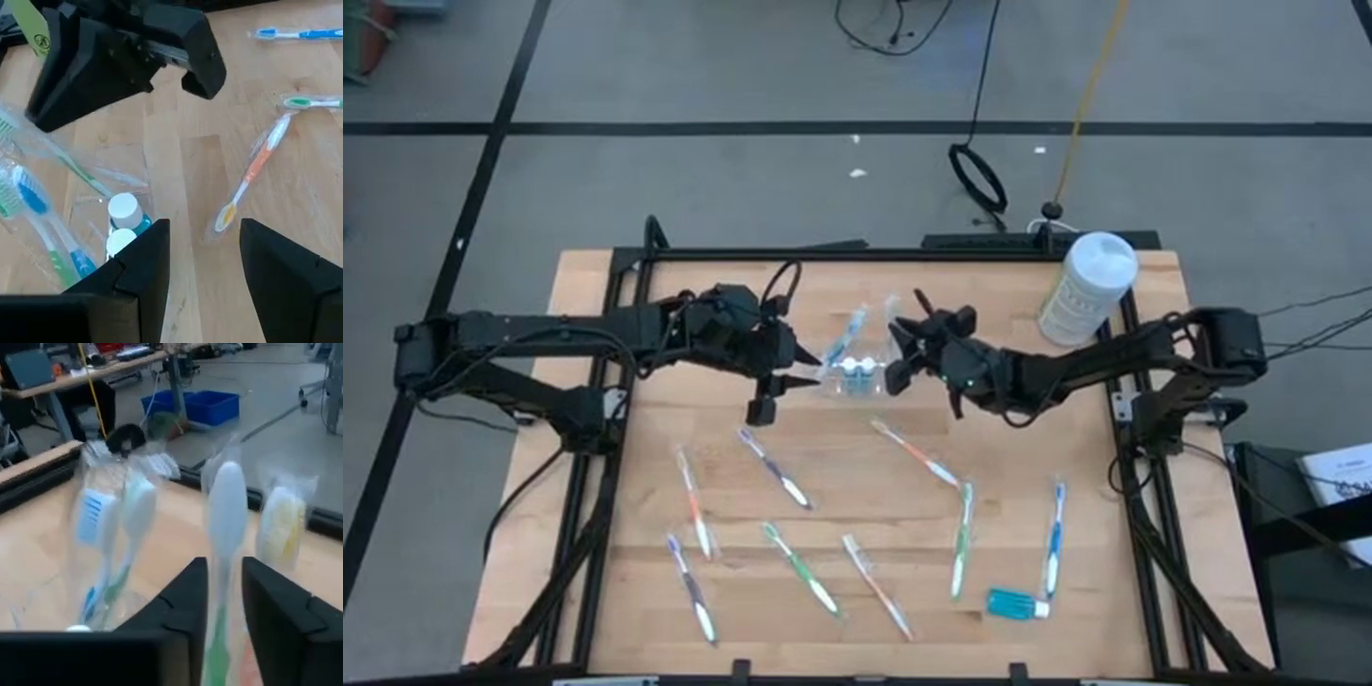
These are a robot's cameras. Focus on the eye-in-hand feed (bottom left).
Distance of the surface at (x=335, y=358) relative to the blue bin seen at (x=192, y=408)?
Around 128.0 centimetres, point to point.
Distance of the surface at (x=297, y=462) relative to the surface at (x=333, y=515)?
Around 197.7 centimetres, point to point.
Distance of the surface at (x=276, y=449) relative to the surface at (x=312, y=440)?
Around 30.4 centimetres, point to point.
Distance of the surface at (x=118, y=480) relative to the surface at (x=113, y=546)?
Around 3.1 centimetres, point to point.
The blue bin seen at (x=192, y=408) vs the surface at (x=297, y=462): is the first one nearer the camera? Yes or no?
No.
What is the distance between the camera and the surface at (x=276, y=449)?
Maybe 234.5 centimetres.
